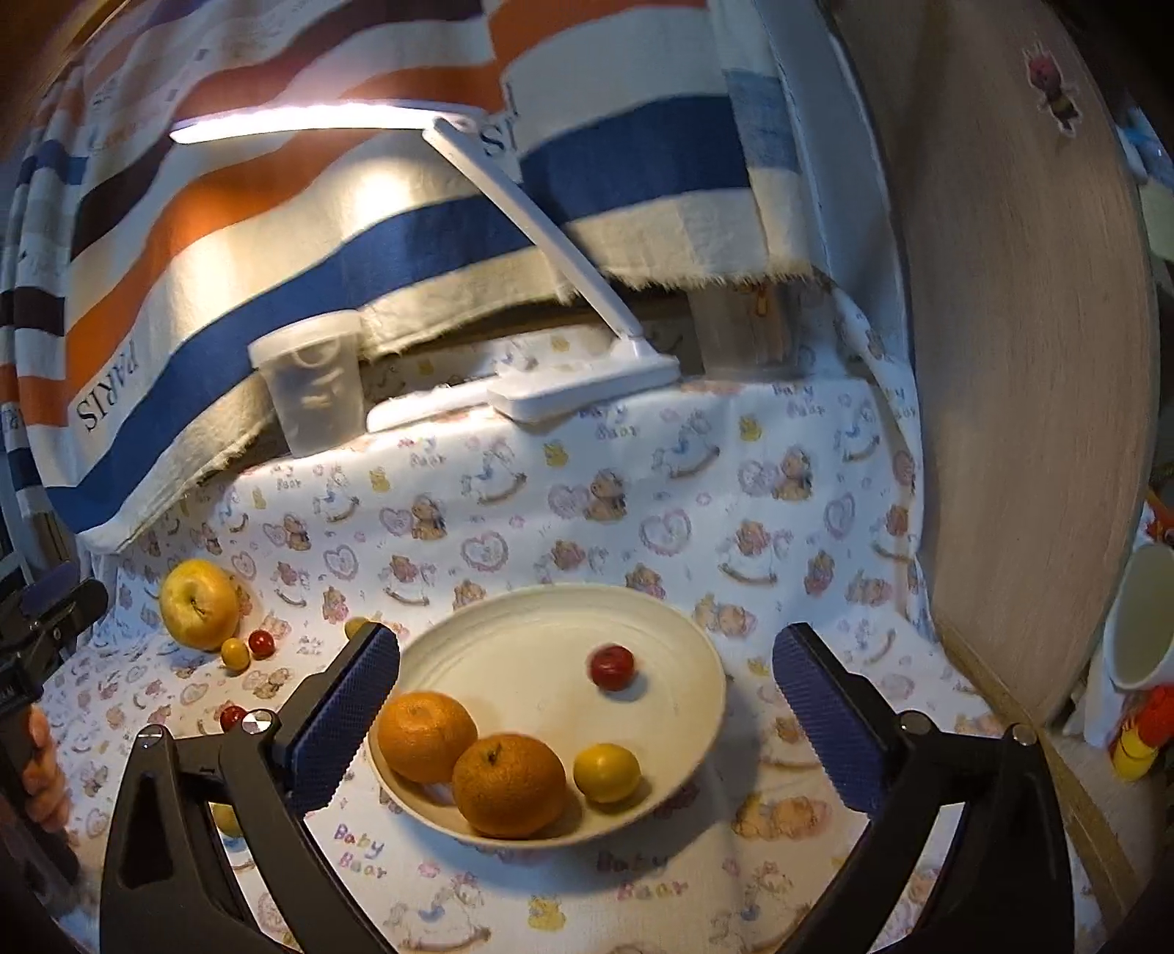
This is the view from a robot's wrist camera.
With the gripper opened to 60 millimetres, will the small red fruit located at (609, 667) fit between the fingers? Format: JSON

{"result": true}

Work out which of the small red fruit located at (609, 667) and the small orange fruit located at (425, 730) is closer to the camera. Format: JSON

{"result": "small orange fruit"}

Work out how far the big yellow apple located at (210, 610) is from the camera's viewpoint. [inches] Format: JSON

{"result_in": 11.4}

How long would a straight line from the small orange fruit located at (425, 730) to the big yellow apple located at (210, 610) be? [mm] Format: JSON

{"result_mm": 284}

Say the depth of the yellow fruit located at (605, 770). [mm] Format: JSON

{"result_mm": 168}

